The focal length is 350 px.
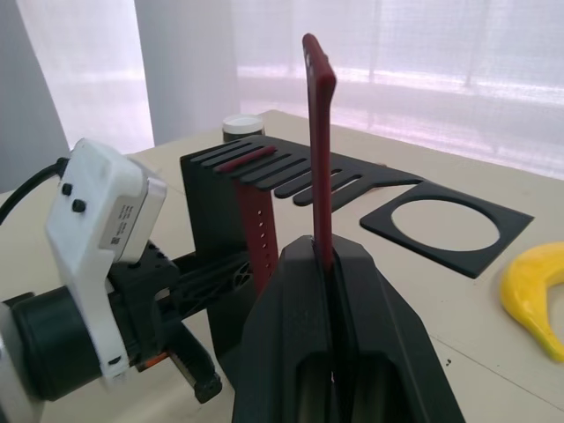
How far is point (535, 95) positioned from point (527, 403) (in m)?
0.53

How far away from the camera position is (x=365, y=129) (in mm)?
790

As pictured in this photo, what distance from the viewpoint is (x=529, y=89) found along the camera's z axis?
568mm

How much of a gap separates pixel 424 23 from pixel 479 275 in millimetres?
492

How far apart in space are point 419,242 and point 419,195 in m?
0.11

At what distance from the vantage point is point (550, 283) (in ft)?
0.98

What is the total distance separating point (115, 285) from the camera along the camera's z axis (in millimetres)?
144

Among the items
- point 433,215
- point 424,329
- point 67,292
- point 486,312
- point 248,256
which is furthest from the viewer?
point 433,215

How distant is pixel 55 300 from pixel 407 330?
14.5 centimetres

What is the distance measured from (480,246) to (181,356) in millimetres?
327

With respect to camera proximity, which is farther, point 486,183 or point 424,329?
point 486,183

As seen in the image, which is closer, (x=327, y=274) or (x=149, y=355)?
(x=327, y=274)

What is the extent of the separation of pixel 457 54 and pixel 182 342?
655 millimetres

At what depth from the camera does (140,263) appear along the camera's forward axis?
151 millimetres

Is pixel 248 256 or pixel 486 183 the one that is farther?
pixel 486 183

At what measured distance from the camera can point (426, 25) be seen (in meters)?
0.62

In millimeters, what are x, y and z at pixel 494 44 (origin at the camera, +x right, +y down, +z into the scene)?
(348, -269, 568)

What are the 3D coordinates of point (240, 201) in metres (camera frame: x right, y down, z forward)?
(-0.018, -0.004, 0.155)

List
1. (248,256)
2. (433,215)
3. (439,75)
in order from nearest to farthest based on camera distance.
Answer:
1. (248,256)
2. (433,215)
3. (439,75)

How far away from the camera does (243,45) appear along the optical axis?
0.91 m

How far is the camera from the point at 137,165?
135 millimetres

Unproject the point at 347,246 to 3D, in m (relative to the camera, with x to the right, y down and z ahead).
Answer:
(0.015, 0.008, 0.080)

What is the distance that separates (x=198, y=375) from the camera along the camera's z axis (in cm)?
17.5
